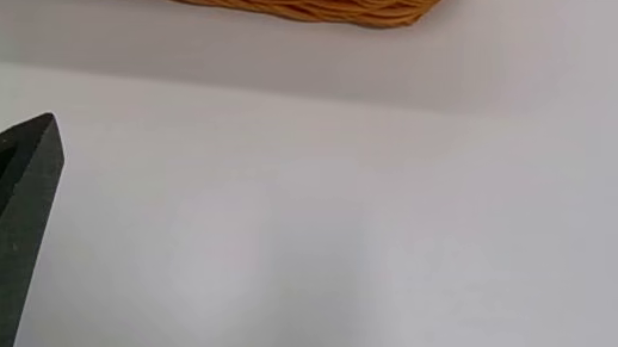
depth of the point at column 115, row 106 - 29.9 cm
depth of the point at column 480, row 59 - 34.2 cm
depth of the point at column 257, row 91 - 31.3 cm
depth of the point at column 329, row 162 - 30.0 cm
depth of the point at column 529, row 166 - 31.3 cm
